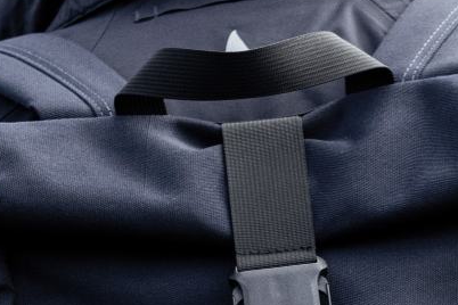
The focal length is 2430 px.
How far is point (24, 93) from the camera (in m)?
1.21
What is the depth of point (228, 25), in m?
1.27
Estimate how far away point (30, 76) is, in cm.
122.5
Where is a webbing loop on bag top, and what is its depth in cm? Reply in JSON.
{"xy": [250, 74], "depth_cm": 117.4}
